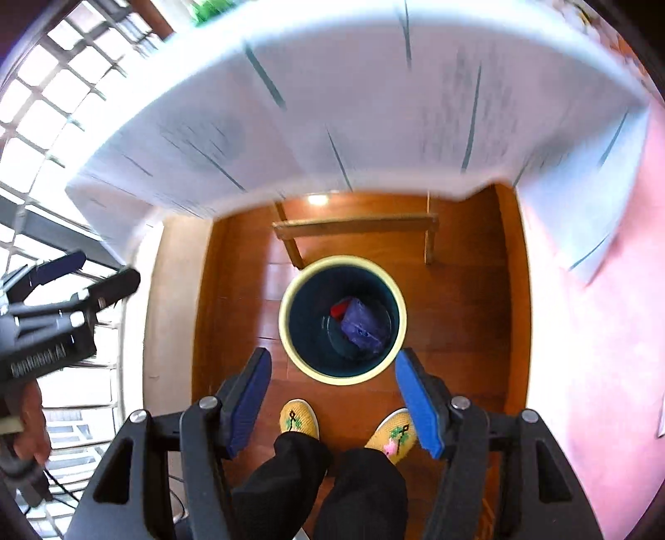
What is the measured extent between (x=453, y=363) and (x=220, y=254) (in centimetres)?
83.0

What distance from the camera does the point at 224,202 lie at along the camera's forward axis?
265 millimetres

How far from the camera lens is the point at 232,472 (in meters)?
0.698

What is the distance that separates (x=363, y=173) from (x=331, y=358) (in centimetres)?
48.1

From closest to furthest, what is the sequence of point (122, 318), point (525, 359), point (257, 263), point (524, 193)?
point (524, 193), point (525, 359), point (122, 318), point (257, 263)

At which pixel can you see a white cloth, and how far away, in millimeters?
(353, 104), 135 millimeters

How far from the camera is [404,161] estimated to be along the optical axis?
19.1 cm

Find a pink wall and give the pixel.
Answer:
(602, 332)

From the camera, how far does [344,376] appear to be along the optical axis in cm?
44.9

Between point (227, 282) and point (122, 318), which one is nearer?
point (122, 318)

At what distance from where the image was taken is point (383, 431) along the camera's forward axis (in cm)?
56.6

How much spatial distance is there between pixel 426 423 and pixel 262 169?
0.737ft

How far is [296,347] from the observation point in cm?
48.9

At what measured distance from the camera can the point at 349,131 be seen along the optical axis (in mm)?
162

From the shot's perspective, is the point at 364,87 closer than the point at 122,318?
Yes

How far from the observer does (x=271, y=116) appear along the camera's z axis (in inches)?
5.77

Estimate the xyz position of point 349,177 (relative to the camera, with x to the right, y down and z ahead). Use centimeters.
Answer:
(1.5, -10.1, 22.3)

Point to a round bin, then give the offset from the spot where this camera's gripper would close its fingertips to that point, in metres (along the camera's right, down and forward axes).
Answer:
(291,341), offset (-0.084, 0.073, 0.356)

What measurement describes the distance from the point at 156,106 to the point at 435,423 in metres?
0.246

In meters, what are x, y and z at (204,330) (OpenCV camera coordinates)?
(-0.441, 0.156, 0.777)
